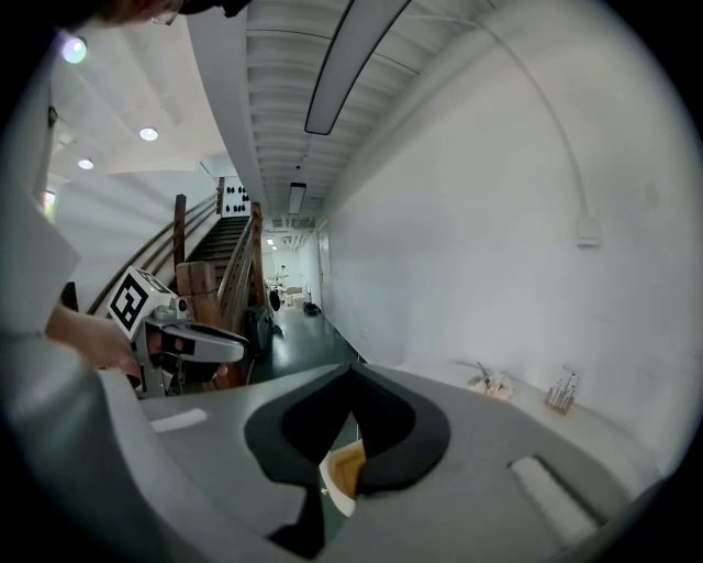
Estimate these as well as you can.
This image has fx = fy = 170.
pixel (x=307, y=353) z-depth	2361 millimeters
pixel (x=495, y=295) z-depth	583 millimeters
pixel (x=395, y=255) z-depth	1262 millimeters
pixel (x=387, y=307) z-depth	1426 millimeters
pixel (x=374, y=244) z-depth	1582 millimeters
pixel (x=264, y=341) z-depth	2203 millimeters
